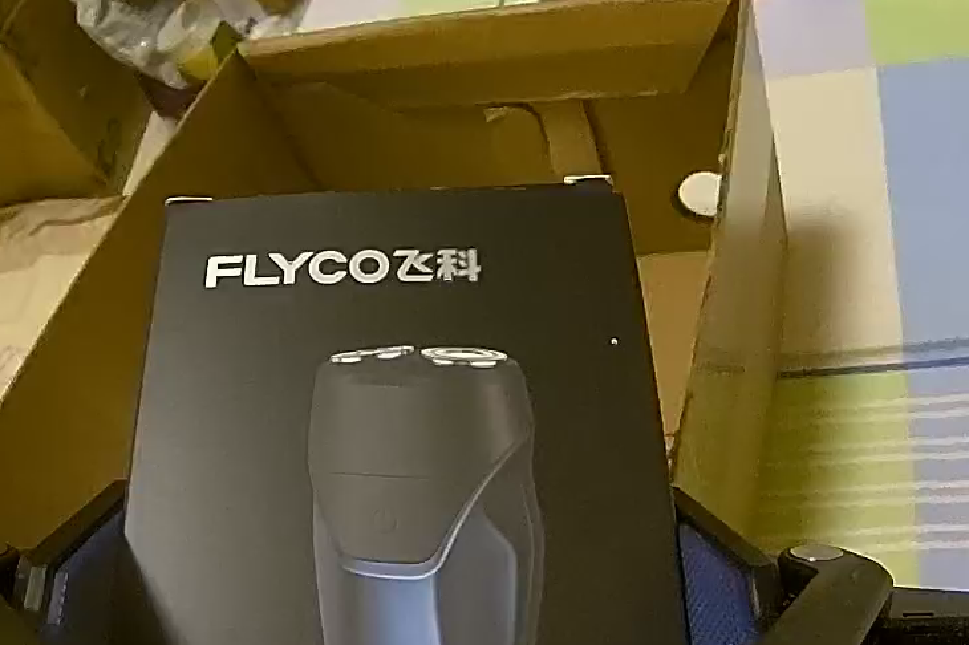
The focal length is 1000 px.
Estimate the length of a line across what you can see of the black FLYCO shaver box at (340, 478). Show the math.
Real span ~ 6.2 cm
Edges: (133, 468), (669, 494)
Apparent span = sqrt((669 - 133)**2 + (494 - 468)**2) = 537 px
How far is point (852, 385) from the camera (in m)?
0.337
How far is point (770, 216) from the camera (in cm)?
32.7
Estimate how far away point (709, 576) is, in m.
0.103
